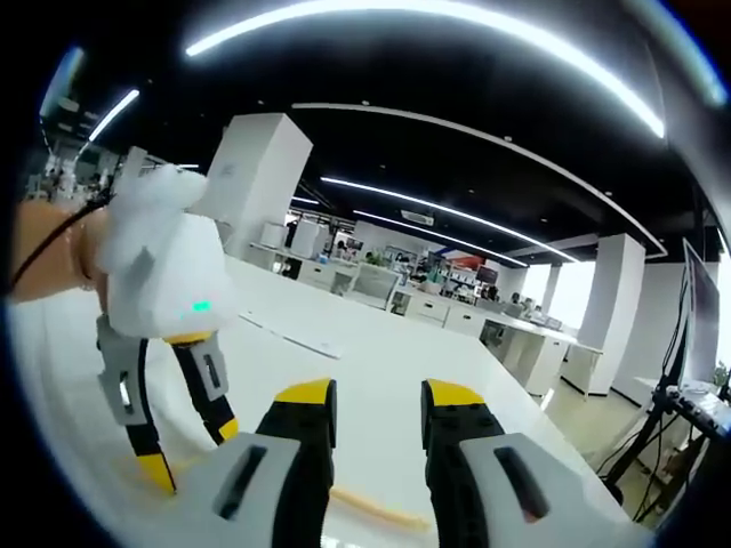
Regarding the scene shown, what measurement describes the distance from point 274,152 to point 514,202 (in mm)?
3755

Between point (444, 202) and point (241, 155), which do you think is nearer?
point (241, 155)

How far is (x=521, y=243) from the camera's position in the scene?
172.73 inches

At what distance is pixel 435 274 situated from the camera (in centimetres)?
434.2

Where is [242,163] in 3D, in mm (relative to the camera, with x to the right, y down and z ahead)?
(-1842, -1526, 2591)

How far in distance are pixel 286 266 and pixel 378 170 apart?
2274 mm

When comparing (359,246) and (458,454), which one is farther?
(359,246)

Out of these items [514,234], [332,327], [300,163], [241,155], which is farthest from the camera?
[514,234]

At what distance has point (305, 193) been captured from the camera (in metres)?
4.597

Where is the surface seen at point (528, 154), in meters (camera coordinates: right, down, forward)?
(1.638, -1.363, 2.050)

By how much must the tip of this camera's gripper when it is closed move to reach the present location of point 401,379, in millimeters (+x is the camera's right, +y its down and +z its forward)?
(27, 129, 282)

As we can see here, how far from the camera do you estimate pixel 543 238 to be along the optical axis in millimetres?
4252

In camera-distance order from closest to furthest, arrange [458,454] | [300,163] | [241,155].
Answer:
1. [458,454]
2. [241,155]
3. [300,163]

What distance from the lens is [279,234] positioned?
2.685 meters

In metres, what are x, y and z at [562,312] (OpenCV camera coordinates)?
(4.049, 0.770, 4.212)

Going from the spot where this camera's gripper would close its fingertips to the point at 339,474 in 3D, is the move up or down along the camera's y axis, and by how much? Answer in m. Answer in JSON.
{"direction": "down", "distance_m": 0.121}

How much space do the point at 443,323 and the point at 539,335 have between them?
3.659ft

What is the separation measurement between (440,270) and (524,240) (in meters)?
1.977

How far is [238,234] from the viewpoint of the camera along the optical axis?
8.524 ft

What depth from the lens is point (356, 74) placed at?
1835 millimetres

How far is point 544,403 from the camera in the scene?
195.8cm

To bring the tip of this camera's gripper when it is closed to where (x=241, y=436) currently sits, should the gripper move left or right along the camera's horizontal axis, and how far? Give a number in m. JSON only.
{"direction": "left", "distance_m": 0.054}

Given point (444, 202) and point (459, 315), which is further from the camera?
point (444, 202)

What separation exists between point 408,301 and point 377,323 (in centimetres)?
166.8

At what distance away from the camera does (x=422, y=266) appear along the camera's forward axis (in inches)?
175.00

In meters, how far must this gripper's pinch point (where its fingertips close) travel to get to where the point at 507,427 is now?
0.317

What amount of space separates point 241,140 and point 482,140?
321.6 cm
